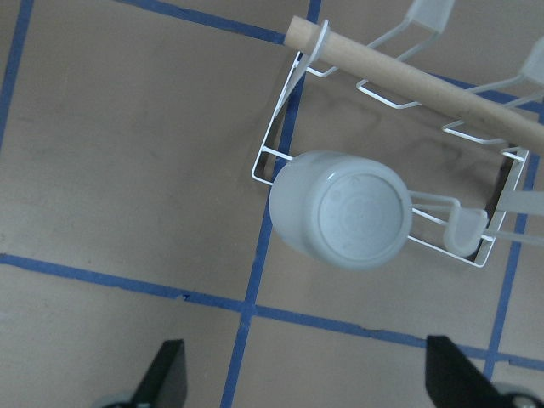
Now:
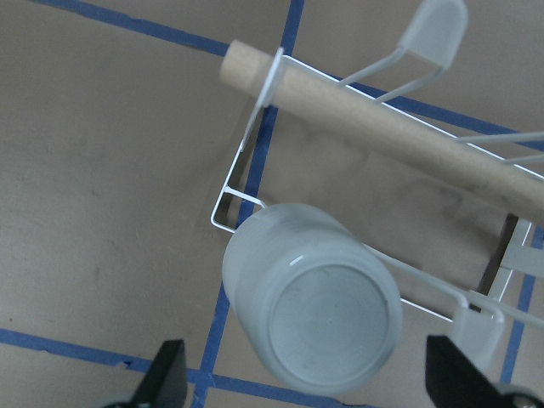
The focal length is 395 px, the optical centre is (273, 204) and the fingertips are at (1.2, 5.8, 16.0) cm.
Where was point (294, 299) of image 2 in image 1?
[336, 199]
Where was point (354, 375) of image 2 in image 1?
[380, 253]
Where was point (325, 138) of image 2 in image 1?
[344, 104]
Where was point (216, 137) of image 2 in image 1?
[253, 107]
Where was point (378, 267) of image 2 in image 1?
[395, 177]
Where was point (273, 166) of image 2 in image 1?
[301, 129]
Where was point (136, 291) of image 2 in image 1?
[191, 236]
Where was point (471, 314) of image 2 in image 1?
[463, 211]
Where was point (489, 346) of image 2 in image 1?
[476, 233]
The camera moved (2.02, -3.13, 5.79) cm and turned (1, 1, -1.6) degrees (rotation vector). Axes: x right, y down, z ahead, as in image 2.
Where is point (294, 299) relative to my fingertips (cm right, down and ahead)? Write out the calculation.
Match in image 1: (336, 199)
Lens distortion: small
Corrected for the turn = (336, 199) rotated by (-1, -1, 1.6) degrees = (329, 208)
Shift in y = 208 - 299 = -91 px
Pixels from centre = 208 - 204 = 4 px
Depth = (focal length * move down - pixels from centre * move ahead) / shift = (395 * (-3.13) - 4 * 5.79) / (-91) = (-1236.35 - 23.16) / (-91) = -1259.51 / (-91) = 13.8 cm
Right of the camera = (x - centre x) * depth / focal length = (294 - 273) * 13.8 / 395 = 0.7 cm
Down from the camera = (y - centre y) * depth / focal length = (299 - 204) * 13.8 / 395 = 3.3 cm
Offset = (right, down, depth) - fingertips = (0.7, 3.3, 13.8) - (1.2, 5.8, 16.0) = (-0.5, -2.5, -2.2) cm
Between the fingers? no
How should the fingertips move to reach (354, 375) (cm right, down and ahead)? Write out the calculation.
Match in image 1: (380, 253)
Lens distortion: small
Corrected for the turn = (380, 253) rotated by (-1, -1, 1.6) degrees = (371, 263)
Shift in y = 263 - 375 = -112 px
Pixels from centre = 263 - 204 = 59 px
Depth = (focal length * move down - pixels from centre * move ahead) / shift = (395 * (-3.13) - 59 * 5.79) / (-112) = (-1236.35 - 341.61) / (-112) = -1577.96 / (-112) = 14.1 cm
Right of the camera = (x - centre x) * depth / focal length = (354 - 273) * 14.1 / 395 = 2.9 cm
Down from the camera = (y - centre y) * depth / focal length = (375 - 204) * 14.1 / 395 = 6.1 cm
Offset = (right, down, depth) - fingertips = (2.9, 6.1, 14.1) - (1.2, 5.8, 16.0) = (1.7, 0.3, -1.9) cm
Between the fingers? yes
